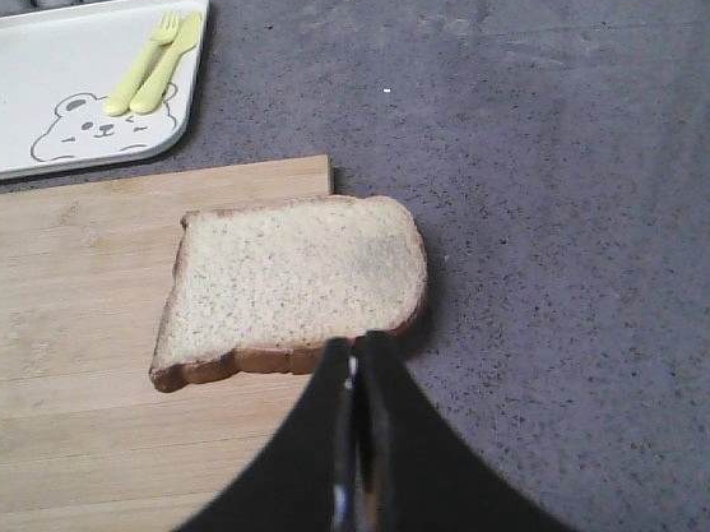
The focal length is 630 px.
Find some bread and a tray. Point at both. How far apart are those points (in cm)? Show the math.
Bread: at (281, 277), depth ~ 33.3 cm
Tray: at (33, 75), depth ~ 58.3 cm
Difference across the image ~ 30.1 cm
Depth difference = 58.3 - 33.3 = 25.0 cm
Total distance = sqrt(difference across the image**2 + depth difference**2) = sqrt(30.1**2 + 25.0**2) = 39.1 cm
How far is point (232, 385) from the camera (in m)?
0.309
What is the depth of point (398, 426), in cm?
8.2
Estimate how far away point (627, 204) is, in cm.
38.1
